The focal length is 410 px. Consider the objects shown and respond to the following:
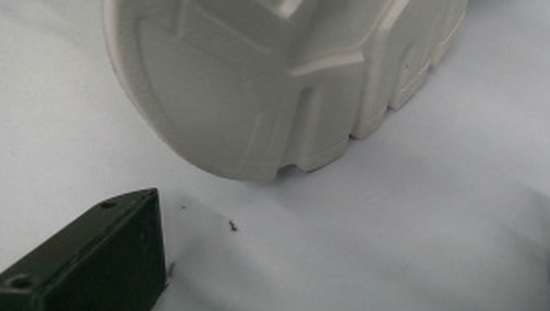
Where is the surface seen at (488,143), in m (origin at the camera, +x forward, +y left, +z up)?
(0.106, -0.058, 0.003)

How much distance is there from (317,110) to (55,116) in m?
0.077

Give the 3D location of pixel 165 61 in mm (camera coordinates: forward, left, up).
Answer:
(63, 16, 14)

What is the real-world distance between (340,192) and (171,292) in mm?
46

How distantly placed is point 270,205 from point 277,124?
0.085 feet

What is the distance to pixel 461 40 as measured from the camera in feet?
0.411

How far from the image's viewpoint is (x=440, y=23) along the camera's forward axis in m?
0.102

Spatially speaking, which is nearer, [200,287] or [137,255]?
[137,255]

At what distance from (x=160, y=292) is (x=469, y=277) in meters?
0.070

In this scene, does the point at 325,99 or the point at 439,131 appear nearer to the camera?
the point at 325,99

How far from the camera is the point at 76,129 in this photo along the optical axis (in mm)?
119

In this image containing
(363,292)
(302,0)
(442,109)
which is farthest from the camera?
(442,109)

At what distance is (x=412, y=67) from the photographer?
0.105 metres

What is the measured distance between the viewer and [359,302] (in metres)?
0.089

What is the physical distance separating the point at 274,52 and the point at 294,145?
0.088 feet

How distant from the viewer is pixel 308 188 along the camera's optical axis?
4.10 inches

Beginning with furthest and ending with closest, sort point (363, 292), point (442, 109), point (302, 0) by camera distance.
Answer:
point (442, 109) > point (363, 292) > point (302, 0)

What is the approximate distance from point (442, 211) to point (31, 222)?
0.333ft

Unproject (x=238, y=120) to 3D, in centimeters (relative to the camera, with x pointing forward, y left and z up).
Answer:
(7.8, 0.7, 0.6)

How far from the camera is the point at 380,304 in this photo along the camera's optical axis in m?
0.088

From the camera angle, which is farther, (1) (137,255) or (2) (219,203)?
(2) (219,203)

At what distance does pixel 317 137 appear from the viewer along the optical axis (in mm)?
96

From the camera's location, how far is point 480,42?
12.4 cm
